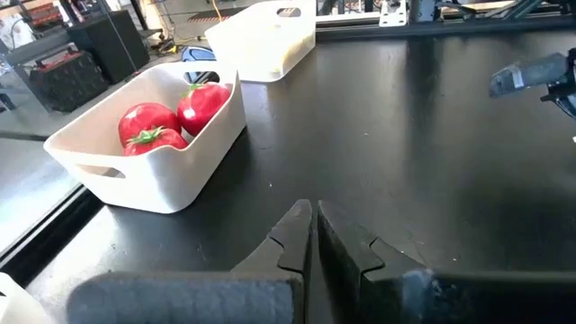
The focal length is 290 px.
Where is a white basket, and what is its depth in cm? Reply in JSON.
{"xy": [166, 174], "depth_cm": 26.3}
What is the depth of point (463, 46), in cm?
48.2
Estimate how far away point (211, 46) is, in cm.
49.7
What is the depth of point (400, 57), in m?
0.49
